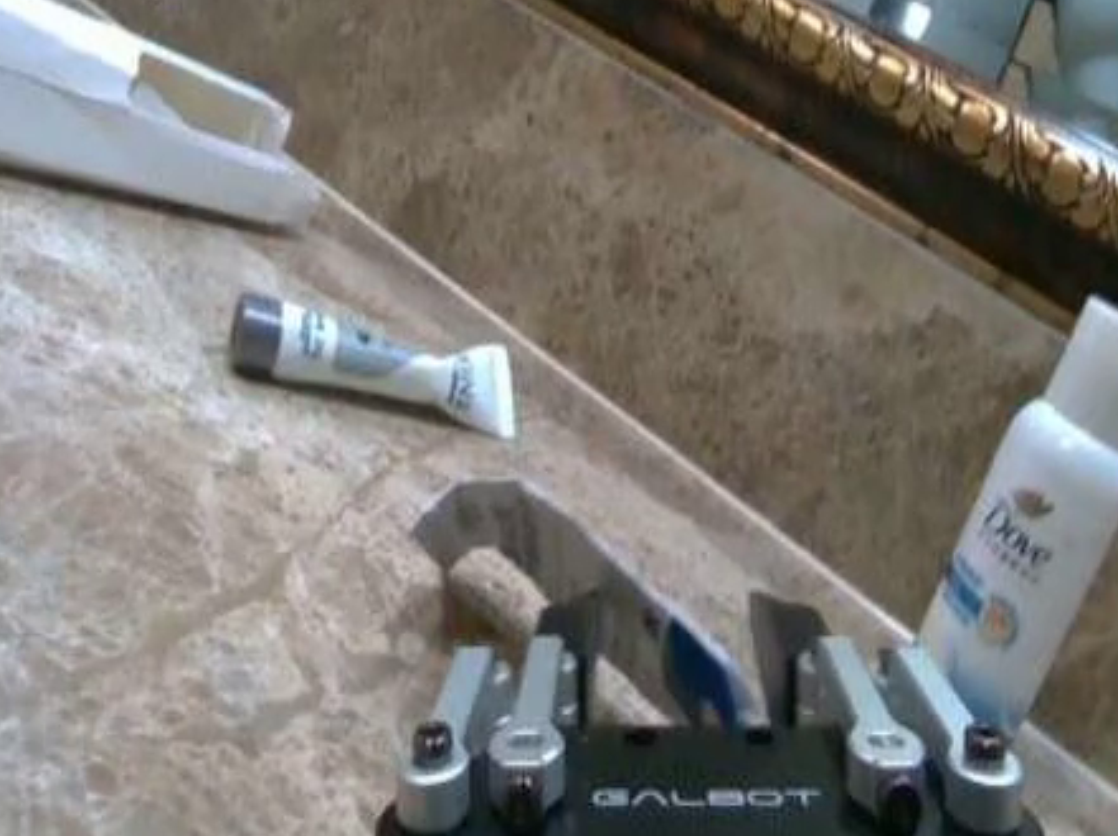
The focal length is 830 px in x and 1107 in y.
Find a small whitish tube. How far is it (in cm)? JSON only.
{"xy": [371, 361], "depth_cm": 31.8}
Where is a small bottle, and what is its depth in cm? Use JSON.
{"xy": [1038, 518], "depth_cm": 25.2}
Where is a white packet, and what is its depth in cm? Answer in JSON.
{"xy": [84, 112], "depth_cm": 34.7}
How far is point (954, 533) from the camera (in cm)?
35.3
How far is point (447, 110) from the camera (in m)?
0.453
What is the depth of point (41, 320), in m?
0.272
